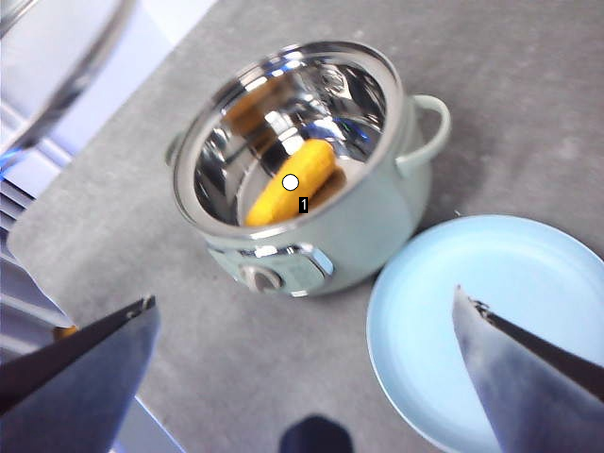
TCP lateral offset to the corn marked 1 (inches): left by 0.7
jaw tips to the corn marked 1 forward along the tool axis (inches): 11.7
